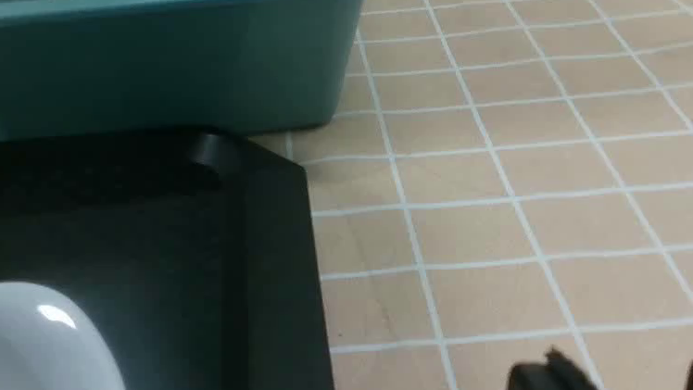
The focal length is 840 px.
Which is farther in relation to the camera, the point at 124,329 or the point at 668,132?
the point at 668,132

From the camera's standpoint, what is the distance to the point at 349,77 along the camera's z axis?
0.459 metres

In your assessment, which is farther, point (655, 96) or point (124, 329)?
point (655, 96)

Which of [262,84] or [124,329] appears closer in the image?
[124,329]

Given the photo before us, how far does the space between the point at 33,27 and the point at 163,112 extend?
7.4 centimetres

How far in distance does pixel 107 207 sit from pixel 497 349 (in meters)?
0.182

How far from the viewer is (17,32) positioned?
1.124 feet

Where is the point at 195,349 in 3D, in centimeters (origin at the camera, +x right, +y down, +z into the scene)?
(-5.5, 5.6, 30.3)

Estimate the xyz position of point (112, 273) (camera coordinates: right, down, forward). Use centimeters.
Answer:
(-9.5, 3.2, 33.7)

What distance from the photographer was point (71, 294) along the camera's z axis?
329 mm

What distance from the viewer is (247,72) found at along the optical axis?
0.381 metres

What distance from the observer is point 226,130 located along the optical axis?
1.276 ft

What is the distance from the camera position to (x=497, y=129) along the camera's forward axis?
414 mm

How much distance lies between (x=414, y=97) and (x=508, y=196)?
91mm

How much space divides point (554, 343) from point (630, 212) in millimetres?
84

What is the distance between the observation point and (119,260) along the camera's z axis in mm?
343

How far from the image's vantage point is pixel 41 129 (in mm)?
393

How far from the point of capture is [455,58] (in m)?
0.469

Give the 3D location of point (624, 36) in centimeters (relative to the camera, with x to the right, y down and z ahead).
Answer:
(15.5, -8.8, 47.9)

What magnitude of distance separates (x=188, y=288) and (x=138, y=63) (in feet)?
0.348

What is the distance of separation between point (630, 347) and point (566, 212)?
0.248ft
